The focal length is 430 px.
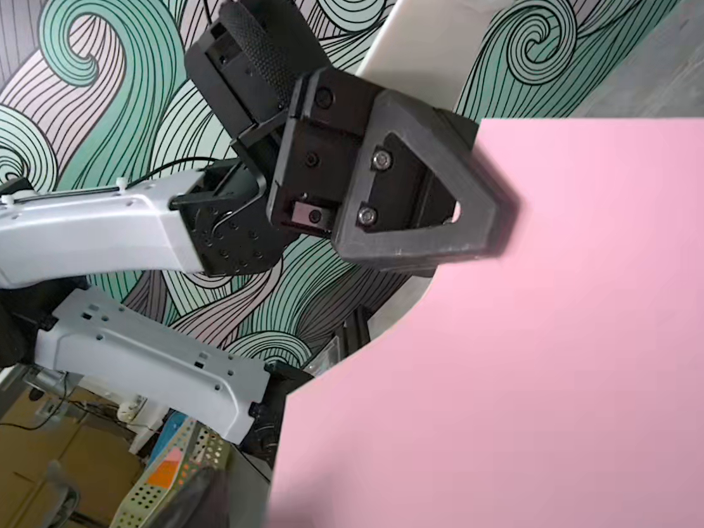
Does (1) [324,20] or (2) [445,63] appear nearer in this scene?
(2) [445,63]

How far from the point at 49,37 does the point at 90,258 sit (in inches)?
17.43

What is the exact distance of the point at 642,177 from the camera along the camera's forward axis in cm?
7.1

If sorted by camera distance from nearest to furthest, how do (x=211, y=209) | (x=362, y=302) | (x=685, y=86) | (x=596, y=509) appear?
(x=596, y=509)
(x=211, y=209)
(x=685, y=86)
(x=362, y=302)

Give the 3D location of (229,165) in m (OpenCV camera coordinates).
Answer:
(-0.081, -0.061, 0.285)

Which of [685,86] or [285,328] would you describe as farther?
[285,328]

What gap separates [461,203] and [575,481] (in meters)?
0.065

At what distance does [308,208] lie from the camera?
0.182 m

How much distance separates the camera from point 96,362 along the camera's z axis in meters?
0.380

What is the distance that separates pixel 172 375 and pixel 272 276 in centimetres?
35.3

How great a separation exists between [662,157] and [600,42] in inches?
27.86

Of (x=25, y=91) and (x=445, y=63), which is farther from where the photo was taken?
(x=25, y=91)

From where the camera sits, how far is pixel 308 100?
0.169 m

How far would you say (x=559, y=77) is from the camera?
0.643 metres

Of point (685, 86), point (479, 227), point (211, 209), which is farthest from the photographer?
point (685, 86)

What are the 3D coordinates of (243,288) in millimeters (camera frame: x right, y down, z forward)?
(-187, 38, 745)

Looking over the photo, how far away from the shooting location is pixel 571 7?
1.993ft

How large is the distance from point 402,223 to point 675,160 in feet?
0.339

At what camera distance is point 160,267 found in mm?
298

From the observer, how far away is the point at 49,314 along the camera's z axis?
1.210 feet

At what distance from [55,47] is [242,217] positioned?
1.698 ft

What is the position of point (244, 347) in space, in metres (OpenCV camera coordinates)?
(-0.195, 0.143, 0.791)

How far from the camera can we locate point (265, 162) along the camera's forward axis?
9.30 inches
